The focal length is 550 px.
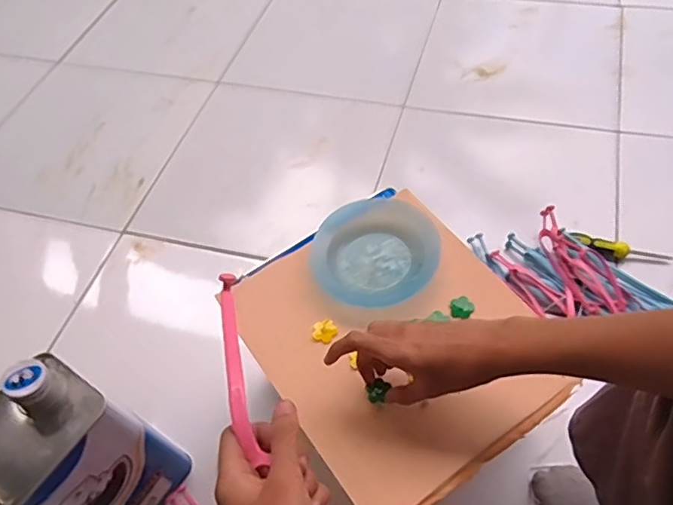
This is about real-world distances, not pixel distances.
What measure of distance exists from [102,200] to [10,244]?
0.156m

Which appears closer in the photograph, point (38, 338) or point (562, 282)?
point (562, 282)

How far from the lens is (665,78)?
0.985 metres

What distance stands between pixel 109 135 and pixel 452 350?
908 millimetres

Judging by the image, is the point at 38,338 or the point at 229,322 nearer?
the point at 229,322

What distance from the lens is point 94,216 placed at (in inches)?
37.98

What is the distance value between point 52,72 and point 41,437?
954 millimetres

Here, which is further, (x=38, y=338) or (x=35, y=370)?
(x=38, y=338)

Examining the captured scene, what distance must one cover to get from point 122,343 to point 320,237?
0.451m

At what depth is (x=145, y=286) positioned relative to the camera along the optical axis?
896 mm

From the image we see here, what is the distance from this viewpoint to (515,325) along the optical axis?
15.46 inches

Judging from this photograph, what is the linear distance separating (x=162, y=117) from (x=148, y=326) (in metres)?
0.416

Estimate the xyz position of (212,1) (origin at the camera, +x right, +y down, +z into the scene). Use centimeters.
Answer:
(-27.9, -57.0, 127.8)

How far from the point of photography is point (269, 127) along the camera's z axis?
1070 mm

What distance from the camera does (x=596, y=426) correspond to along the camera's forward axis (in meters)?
0.537

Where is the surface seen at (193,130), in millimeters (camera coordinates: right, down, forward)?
(-261, -225, 1033)

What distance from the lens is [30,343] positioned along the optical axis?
84.3cm

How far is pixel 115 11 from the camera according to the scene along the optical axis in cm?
125.6

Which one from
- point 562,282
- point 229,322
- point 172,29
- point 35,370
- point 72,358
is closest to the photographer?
point 229,322

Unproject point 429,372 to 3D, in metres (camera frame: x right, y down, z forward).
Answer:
(0.072, 0.093, 0.421)

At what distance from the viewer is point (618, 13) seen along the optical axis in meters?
1.100

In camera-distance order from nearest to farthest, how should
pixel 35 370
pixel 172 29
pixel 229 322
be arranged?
pixel 229 322 < pixel 35 370 < pixel 172 29

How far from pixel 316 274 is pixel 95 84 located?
88.4 cm
